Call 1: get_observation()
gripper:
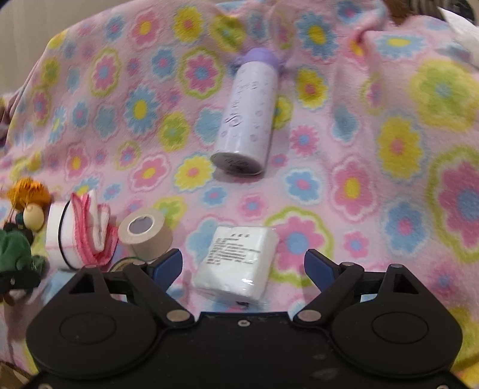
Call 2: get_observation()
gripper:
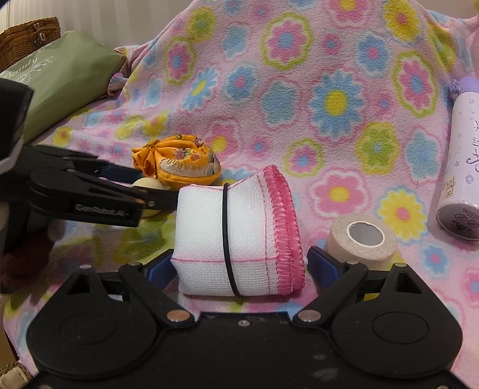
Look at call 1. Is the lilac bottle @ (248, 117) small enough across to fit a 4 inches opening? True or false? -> true
